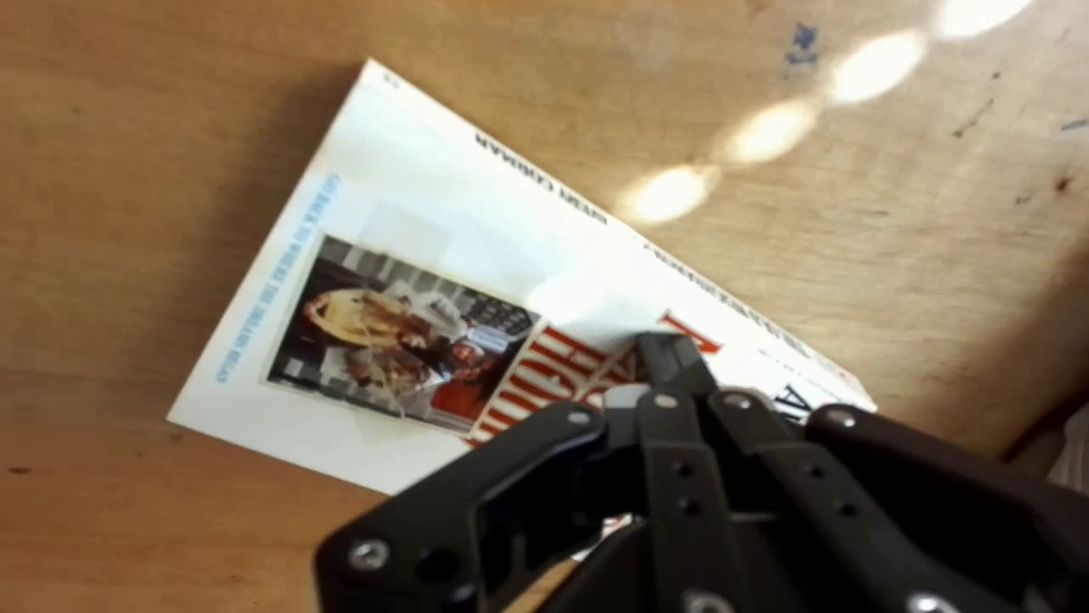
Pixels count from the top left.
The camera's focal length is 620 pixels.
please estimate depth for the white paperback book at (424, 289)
15.4 cm
